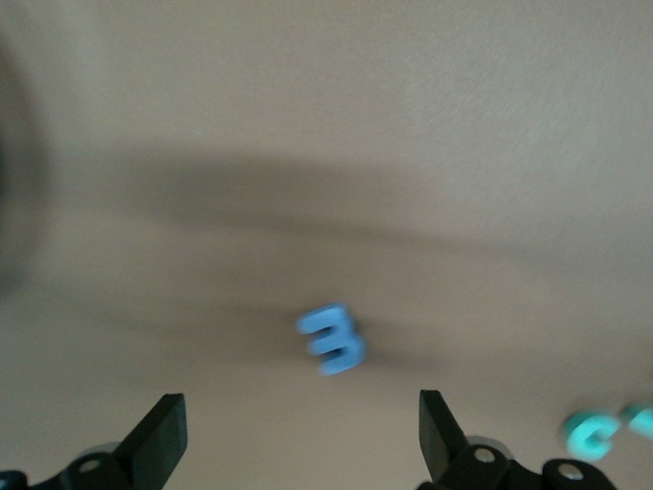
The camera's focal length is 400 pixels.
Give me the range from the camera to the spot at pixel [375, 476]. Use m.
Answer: Approx. 0.241 m
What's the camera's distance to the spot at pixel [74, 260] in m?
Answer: Approx. 0.218 m
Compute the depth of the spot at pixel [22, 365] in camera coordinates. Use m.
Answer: Approx. 0.241 m
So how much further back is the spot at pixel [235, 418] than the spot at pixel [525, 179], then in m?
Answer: Approx. 0.050 m
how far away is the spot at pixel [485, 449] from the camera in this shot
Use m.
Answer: Approx. 0.105 m
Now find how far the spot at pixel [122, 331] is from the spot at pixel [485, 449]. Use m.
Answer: Approx. 0.203 m
